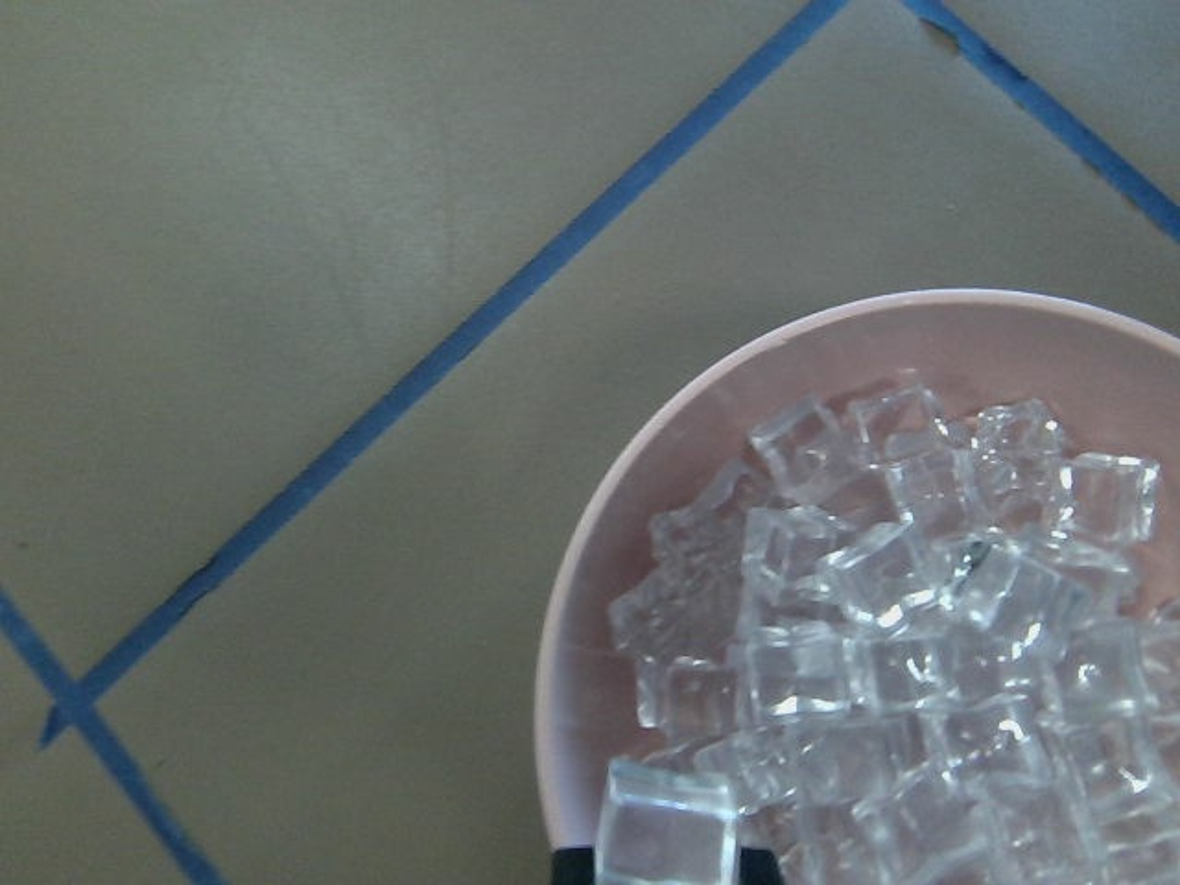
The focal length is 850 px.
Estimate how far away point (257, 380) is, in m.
0.318
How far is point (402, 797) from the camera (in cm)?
29.4
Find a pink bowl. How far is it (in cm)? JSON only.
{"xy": [985, 345], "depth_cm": 22.0}
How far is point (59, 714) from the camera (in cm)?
30.7
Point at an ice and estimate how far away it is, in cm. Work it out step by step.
Location: (666, 825)
Endpoints: (600, 822), (736, 822)
Size in pixels = 736 − 600 = 136 px
True size ≈ 2.6 cm
Distance from the camera = focal length × true size / size in pixels = 850 × 2.6 / 136 = 16.2 cm
